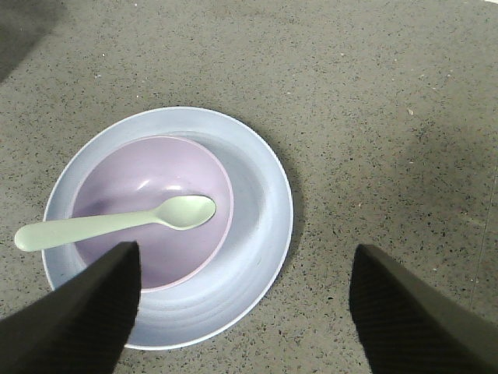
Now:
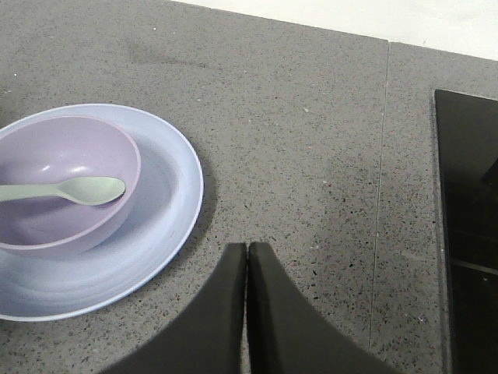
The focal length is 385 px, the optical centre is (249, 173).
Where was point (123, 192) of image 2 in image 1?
[213, 213]
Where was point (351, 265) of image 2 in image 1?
hidden
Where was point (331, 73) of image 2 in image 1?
[445, 59]
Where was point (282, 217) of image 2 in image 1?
hidden
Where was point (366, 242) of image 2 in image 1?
[463, 288]
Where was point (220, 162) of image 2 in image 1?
[309, 175]
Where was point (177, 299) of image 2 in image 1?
[264, 329]
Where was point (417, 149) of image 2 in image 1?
out of view
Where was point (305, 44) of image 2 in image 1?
[416, 15]
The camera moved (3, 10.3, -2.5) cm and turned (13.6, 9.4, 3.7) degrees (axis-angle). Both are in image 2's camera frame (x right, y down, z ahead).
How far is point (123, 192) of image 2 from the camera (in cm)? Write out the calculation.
Same point in image 1: (213, 213)
Lens distortion: small
Corrected for the turn = (213, 213) rotated by (-13.6, -9.4, -3.7) degrees = (150, 317)
Disparity in y = 317 − 192 = 125 px
Pixels from centre = 317 − 173 = 144 px
Depth = (focal length × move down − pixels from centre × move ahead) / disparity = (385 × 10.3 − 144 × (-2.5)) / 125 = (3965.5 − (-360)) / 125 = 4325.5 / 125 = 34.6 cm
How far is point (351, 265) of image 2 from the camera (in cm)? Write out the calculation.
Same point in image 1: hidden, so can't triangulate
Estimated depth ≈ 33.5 cm
